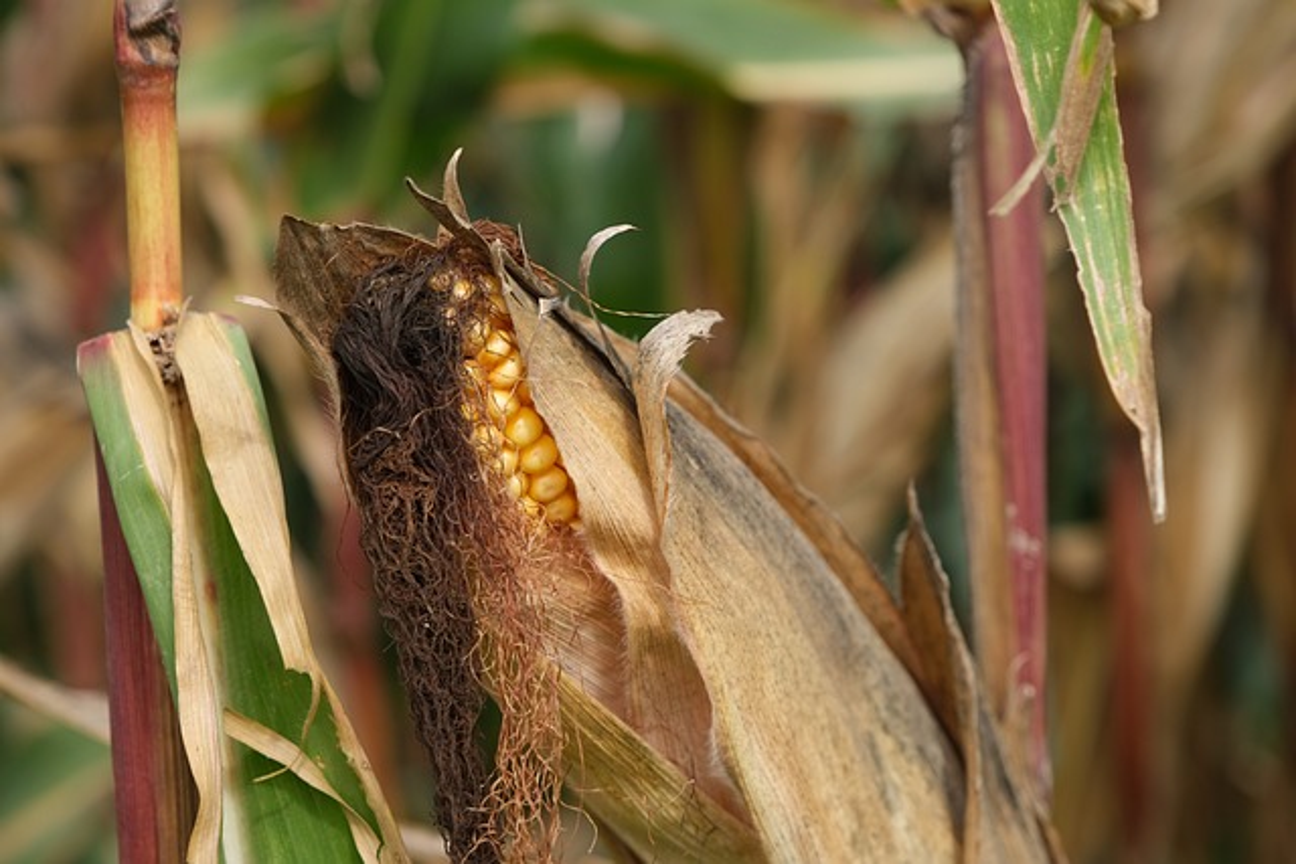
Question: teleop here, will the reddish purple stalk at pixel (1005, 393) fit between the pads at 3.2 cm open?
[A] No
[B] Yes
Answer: B

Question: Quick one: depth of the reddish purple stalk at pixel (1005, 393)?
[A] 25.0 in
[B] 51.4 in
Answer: A

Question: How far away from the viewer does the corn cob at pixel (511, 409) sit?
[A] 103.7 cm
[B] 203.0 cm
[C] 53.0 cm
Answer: C

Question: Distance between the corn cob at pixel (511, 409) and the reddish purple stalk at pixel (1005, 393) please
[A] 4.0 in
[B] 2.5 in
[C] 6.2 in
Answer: C

